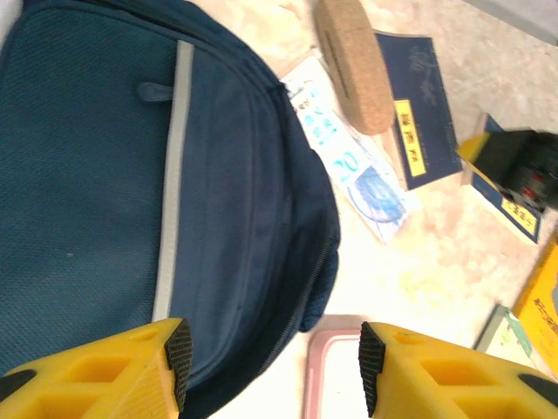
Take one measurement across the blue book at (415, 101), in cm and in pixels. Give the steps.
Real size ≈ 18.6 cm
Opposite edges: (402, 37), (433, 180)
Size in the image = √((433 - 402)² + (180 - 37)²) = 146 px
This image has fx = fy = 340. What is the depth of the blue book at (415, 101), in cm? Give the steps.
Depth = focal length × real size / size in the image = 340 × 18.6 / 146 = 43.3 cm
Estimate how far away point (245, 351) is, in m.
0.25
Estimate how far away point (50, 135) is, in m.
0.19
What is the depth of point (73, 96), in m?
0.20
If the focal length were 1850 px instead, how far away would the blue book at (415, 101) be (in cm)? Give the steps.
Depth = focal length × real size / size in the image = 1850 × 18.6 / 146 = 235.7 cm
